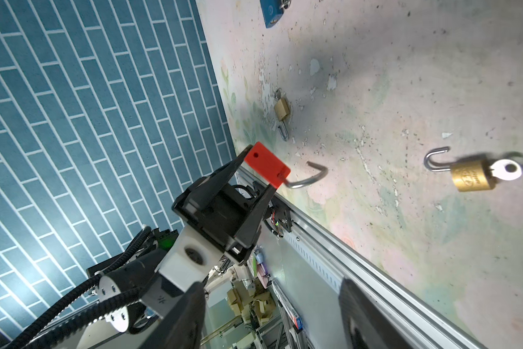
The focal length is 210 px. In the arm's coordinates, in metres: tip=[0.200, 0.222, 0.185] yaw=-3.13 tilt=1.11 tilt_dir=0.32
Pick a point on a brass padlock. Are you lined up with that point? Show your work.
Brass padlock: at (471, 176)
Where the gripper would land if lowered vertically: (467, 171)
Offset right in the picture ≈ 0.003 m
Offset up in the picture ≈ -0.002 m
Picture right, in the arm's axes = (cos(yaw), sin(yaw)) = (cos(-3.13), sin(-3.13)) = (-1.000, -0.012)
Picture up, in the arm's axes = (-sin(yaw), cos(yaw)) = (0.012, -1.000)
Move = offset right · picture right + offset up · picture up = 0.003 · (-1.000, -0.012) + (-0.002) · (0.012, -1.000) = (-0.003, 0.002) m
Goal = tip + move = (0.200, 0.222) + (-0.003, 0.002) = (0.197, 0.224) m
Length of the move = √((-0.003)² + 0.002²) = 0.004 m
Lined up (within 0.02 m)? 0.004 < 0.02, so yes
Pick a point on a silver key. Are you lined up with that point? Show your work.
Silver key: at (510, 170)
Where the gripper would land if lowered vertically: (467, 171)
Offset right in the picture ≈ 0.015 m
Offset up in the picture ≈ 0.011 m
Picture right, in the arm's axes = (cos(yaw), sin(yaw)) = (cos(-3.13), sin(-3.13)) = (-1.000, -0.012)
Picture up, in the arm's axes = (-sin(yaw), cos(yaw)) = (0.012, -1.000)
Move = offset right · picture right + offset up · picture up = 0.015 · (-1.000, -0.012) + 0.011 · (0.012, -1.000) = (-0.015, -0.011) m
Goal = tip + move = (0.200, 0.222) + (-0.015, -0.011) = (0.185, 0.211) m
Length of the move = √((-0.015)² + (-0.011)²) = 0.019 m
Lined up (within 0.02 m)? 0.019 < 0.02, so yes
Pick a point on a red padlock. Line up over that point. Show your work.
Red padlock: at (267, 164)
Where the gripper would land if lowered vertically: (467, 171)
Offset right in the picture ≈ -0.094 m
Offset up in the picture ≈ -0.021 m (measured parallel to the ground, though from here the point appears above the landing spot)
Picture right, in the arm's axes = (cos(yaw), sin(yaw)) = (cos(-3.13), sin(-3.13)) = (-1.000, -0.012)
Picture up, in the arm's axes = (-sin(yaw), cos(yaw)) = (0.012, -1.000)
Move = offset right · picture right + offset up · picture up = -0.094 · (-1.000, -0.012) + (-0.021) · (0.012, -1.000) = (0.094, 0.022) m
Goal = tip + move = (0.200, 0.222) + (0.094, 0.022) = (0.294, 0.244) m
Length of the move = √(0.094² + 0.022²) = 0.097 m
Already lined up (within 0.02 m)? 0.097 ≥ 0.02, so no
